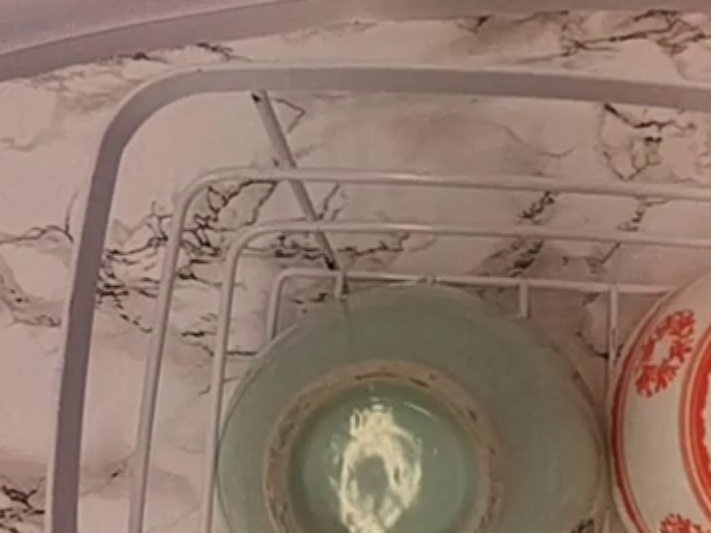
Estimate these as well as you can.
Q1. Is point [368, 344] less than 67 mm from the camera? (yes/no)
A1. no

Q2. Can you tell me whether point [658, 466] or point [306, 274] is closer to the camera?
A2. point [658, 466]

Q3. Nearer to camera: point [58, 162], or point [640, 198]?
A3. point [640, 198]

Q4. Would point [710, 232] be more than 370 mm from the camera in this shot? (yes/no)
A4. no

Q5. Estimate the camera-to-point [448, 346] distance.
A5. 164 mm

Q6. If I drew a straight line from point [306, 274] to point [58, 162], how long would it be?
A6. 128 mm

